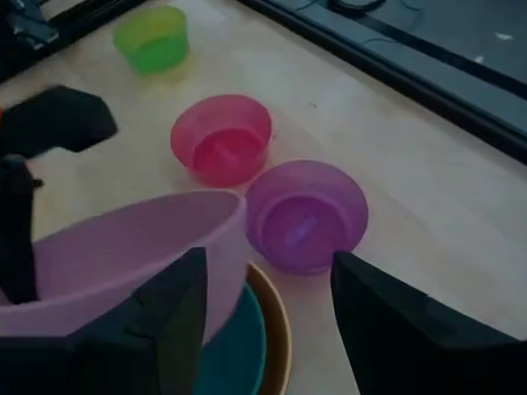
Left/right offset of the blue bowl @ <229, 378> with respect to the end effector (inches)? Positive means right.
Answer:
-0.4
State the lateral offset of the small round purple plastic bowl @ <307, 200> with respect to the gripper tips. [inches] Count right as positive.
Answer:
2.9
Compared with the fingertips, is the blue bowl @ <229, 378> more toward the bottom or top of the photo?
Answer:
bottom
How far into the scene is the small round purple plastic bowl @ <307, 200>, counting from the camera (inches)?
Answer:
15.9
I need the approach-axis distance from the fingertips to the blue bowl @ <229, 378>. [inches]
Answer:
3.7
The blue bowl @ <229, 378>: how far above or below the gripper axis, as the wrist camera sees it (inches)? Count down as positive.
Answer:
5.6
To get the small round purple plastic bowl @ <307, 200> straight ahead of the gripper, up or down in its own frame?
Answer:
down
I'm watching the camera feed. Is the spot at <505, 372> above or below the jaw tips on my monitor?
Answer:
below
